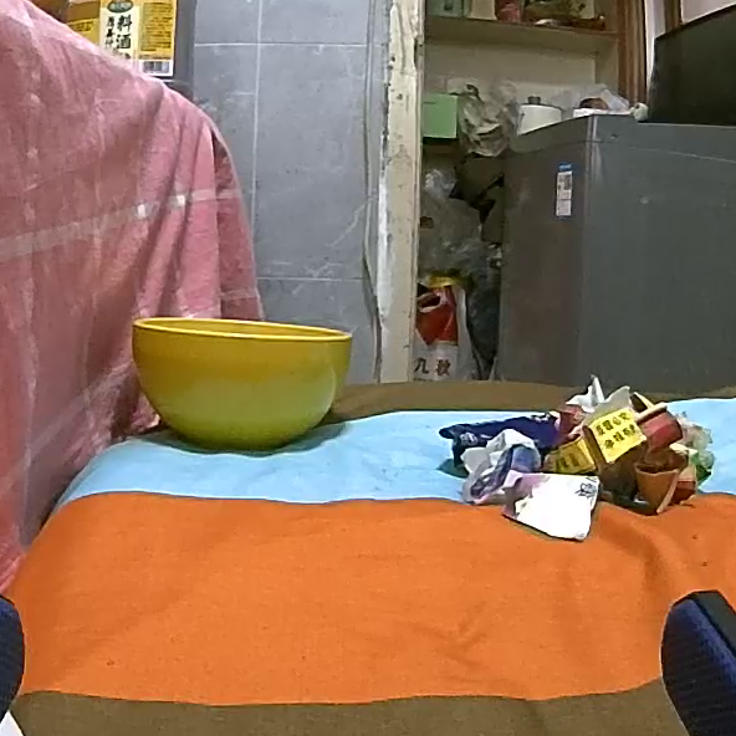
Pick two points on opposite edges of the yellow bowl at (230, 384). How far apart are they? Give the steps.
Actual span ~ 11.9 cm
Edges: (139, 380), (339, 388)
Apparent span = sqrt((339 - 139)**2 + (388 - 380)**2) = 200 px
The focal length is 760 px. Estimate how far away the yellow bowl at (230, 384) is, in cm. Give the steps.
Distance = focal length * actual span / apparent span = 760 * 11.9 / 200 = 45.2 cm
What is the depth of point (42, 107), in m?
0.32
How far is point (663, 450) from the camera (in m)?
0.34
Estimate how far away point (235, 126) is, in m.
0.91
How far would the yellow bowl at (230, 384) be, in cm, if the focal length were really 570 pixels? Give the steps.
Distance = focal length * actual span / apparent span = 570 * 11.9 / 200 = 33.9 cm
